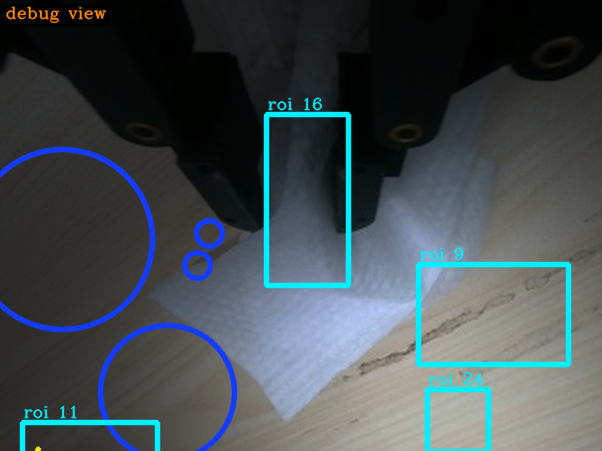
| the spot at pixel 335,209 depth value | 0.091 meters. |
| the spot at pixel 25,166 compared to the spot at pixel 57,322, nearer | The spot at pixel 25,166. |
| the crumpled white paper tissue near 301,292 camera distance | 0.109 meters. |
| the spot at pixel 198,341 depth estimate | 0.152 meters. |
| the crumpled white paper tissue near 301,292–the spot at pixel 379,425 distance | 0.090 meters. |
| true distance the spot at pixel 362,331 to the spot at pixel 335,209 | 0.042 meters. |
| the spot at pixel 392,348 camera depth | 0.144 meters. |
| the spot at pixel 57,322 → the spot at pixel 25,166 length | 0.060 meters. |
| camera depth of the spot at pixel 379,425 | 0.164 meters. |
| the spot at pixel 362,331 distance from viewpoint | 0.114 meters. |
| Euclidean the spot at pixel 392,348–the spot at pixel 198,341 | 0.070 meters. |
